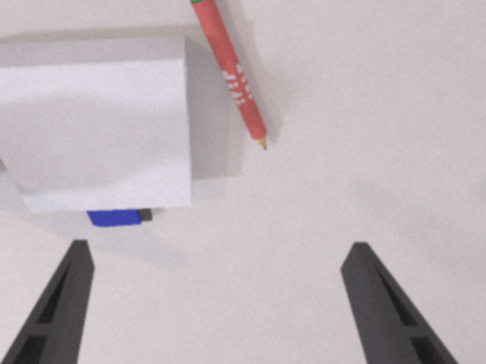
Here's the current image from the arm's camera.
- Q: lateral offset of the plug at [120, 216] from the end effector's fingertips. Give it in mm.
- Just about 63 millimeters left.
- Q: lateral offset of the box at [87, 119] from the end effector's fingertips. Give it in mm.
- Just about 65 millimeters left.
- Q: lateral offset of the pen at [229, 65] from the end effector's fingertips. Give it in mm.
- Just about 12 millimeters right.
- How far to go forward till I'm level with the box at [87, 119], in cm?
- 10.9 centimeters more.
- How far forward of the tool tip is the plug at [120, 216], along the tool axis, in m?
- Around 0.130 meters forward.
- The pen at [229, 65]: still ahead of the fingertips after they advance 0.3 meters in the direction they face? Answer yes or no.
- no
